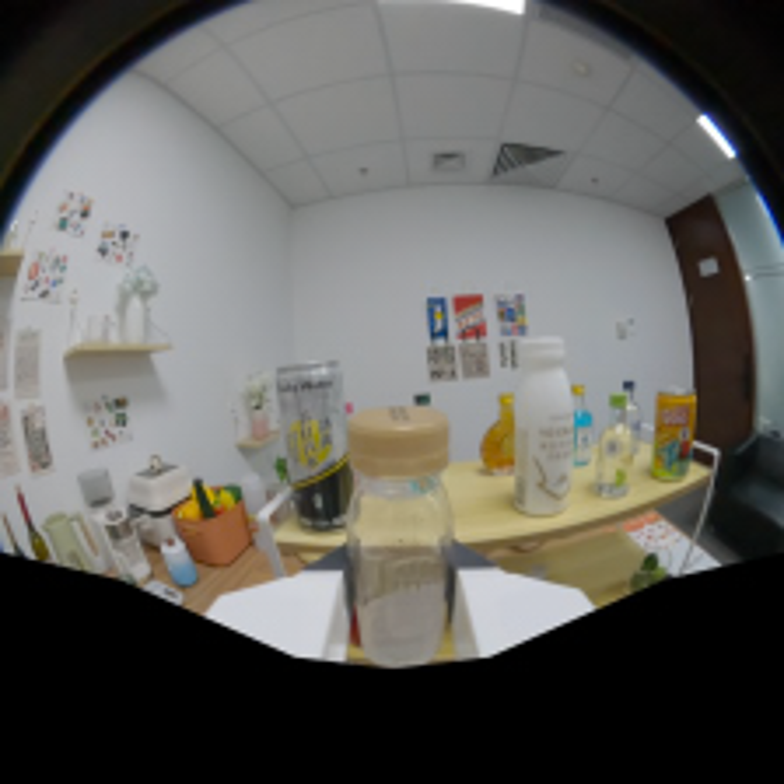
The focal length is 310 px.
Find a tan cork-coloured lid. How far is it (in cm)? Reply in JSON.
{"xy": [397, 439], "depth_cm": 8.4}
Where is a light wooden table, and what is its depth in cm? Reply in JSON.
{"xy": [474, 495], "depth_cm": 29.1}
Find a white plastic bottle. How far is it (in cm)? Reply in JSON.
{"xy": [544, 425], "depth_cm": 21.4}
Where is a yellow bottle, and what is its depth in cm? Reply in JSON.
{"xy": [502, 435], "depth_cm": 32.8}
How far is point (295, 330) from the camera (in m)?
2.120
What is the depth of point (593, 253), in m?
1.824
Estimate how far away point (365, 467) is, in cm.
8.8
